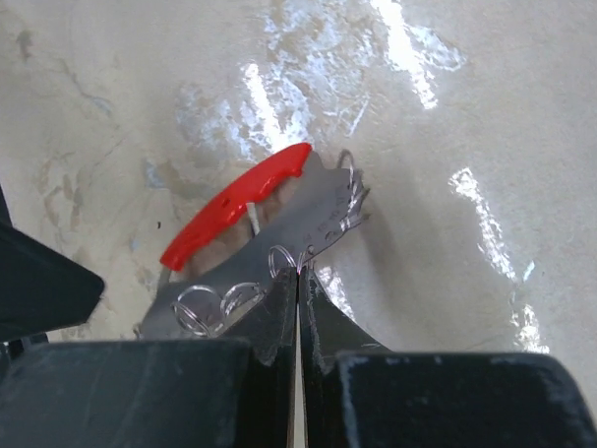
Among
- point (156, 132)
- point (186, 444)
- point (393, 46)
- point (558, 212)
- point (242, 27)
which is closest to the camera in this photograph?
point (186, 444)

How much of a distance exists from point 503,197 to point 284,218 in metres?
0.106

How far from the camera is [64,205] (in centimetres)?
28.6

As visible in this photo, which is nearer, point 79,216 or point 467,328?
point 467,328

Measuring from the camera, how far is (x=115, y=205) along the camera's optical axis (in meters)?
0.269

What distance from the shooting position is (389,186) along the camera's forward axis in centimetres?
20.4

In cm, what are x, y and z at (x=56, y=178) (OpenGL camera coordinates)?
(-18.1, 3.4, -28.9)

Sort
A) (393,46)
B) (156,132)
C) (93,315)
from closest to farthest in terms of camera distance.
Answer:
(393,46) < (156,132) < (93,315)

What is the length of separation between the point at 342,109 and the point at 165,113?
0.119 meters

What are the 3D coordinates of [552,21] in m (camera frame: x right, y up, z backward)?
(0.118, 0.094, -0.177)

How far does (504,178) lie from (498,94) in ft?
0.135

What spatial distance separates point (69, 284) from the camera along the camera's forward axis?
0.102 meters

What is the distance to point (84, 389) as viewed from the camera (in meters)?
0.031

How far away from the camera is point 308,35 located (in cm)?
21.9

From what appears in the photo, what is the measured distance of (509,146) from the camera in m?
0.184

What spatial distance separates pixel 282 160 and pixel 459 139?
0.091m

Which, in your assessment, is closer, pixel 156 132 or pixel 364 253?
pixel 364 253

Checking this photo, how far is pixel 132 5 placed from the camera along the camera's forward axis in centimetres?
26.2

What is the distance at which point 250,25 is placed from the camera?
0.231 m

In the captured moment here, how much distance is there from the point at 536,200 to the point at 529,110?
1.67 inches

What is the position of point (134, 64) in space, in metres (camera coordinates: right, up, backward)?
(-0.111, 0.108, -0.262)

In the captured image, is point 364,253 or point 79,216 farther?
point 79,216

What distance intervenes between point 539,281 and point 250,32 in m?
0.207
